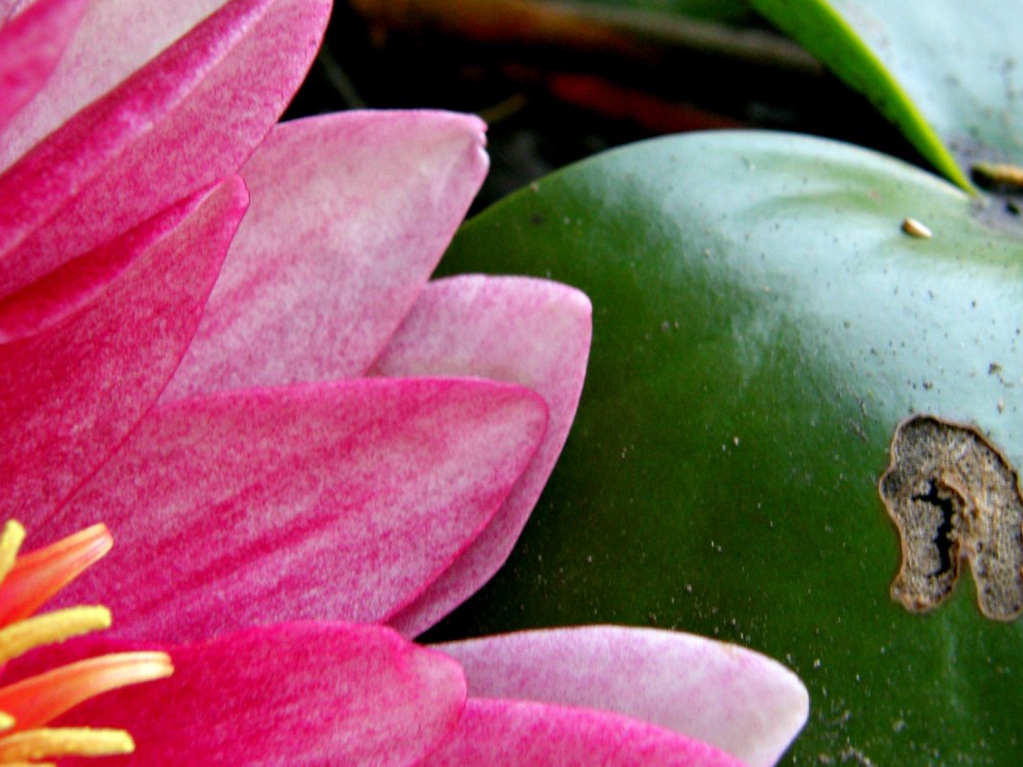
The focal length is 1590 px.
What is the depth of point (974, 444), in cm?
12.0
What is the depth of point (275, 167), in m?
0.119
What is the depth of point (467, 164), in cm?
12.2
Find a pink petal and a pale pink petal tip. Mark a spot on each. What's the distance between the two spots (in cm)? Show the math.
Pink petal: at (112, 157), depth ≈ 9.8 cm
Pale pink petal tip: at (648, 683), depth ≈ 10.7 cm
Difference in the image plane ≈ 4.9 cm
Depth difference = 10.7 - 9.8 = 0.9 cm
Total distance = √(difference in the image plane² + depth difference²) = √(4.9² + 0.9²) = 5.0 cm
